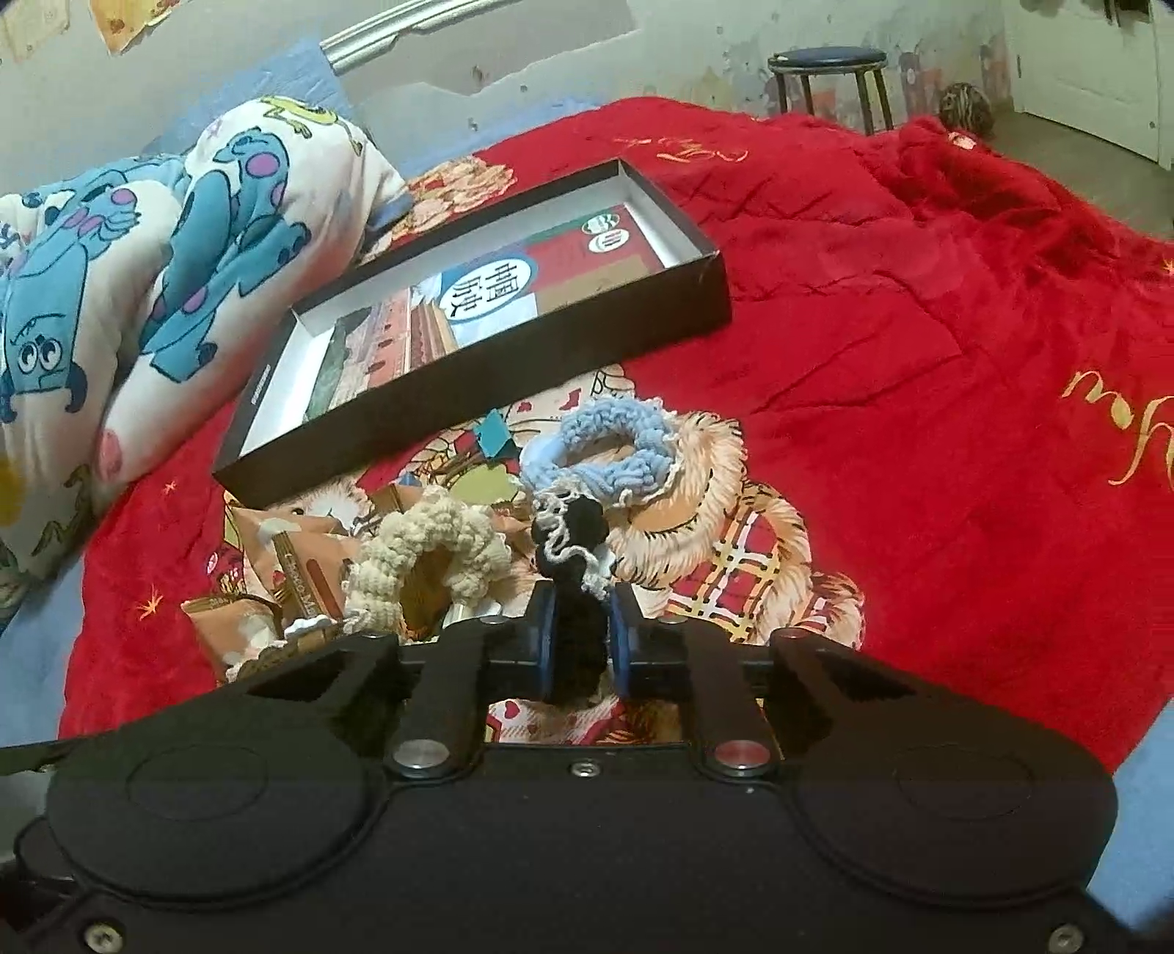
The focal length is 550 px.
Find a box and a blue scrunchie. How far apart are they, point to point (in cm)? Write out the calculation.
Box: pixel (483, 312), depth ≈ 35.1 cm
Blue scrunchie: pixel (633, 478), depth ≈ 20.1 cm
Gap in the image plane ≈ 13.6 cm
Depth gap = 35.1 - 20.1 = 15.0 cm
Total distance = √(gap in the image plane² + depth gap²) = √(13.6² + 15.0²) = 20.2 cm
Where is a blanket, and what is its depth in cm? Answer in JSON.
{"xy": [931, 405], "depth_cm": 18.4}
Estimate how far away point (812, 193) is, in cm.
30.7
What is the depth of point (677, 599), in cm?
17.8
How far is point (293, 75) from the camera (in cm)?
82.8
